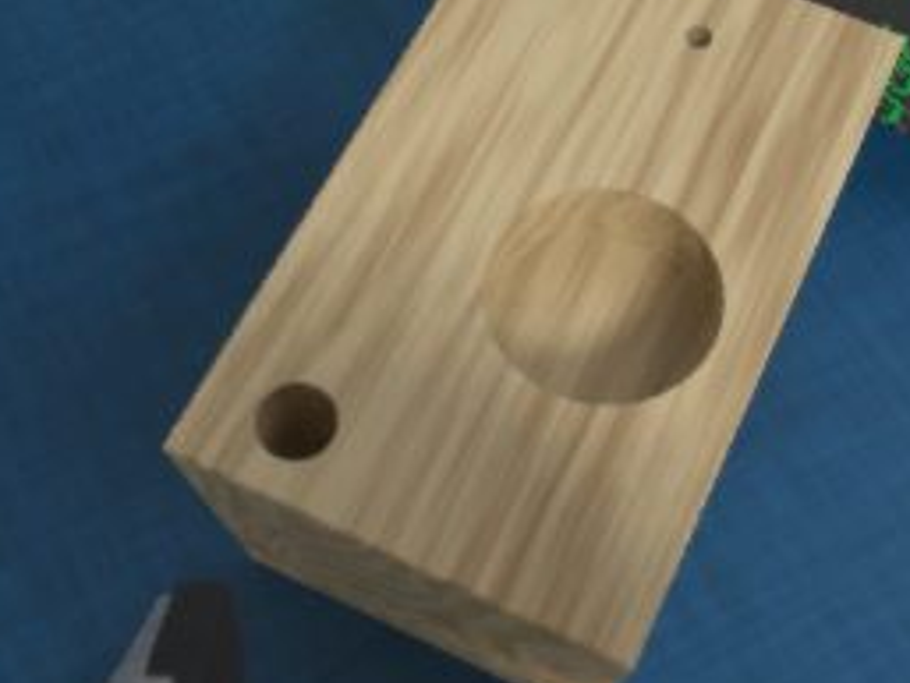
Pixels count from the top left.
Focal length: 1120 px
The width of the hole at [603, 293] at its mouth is 4 cm.
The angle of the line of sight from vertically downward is 25 deg.
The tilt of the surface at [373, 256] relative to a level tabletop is 0 deg.
